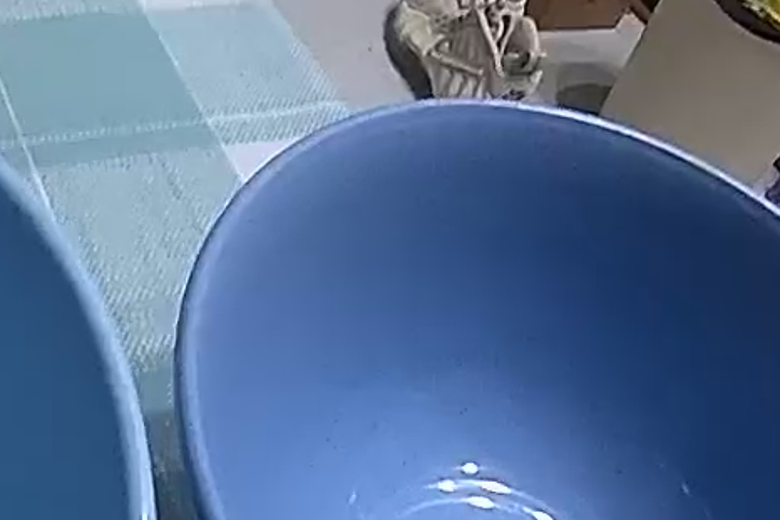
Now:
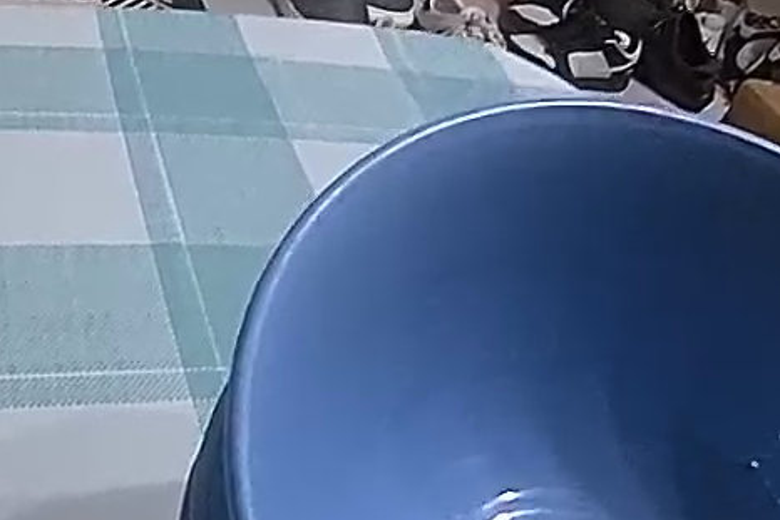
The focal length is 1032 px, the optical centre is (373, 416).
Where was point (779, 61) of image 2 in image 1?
out of view
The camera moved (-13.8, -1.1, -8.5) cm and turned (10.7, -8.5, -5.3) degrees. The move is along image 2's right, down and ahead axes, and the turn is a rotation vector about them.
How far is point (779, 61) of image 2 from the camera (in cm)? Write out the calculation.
Same point in image 1: out of view, so can't triangulate
Estimated depth: about 170.7 cm
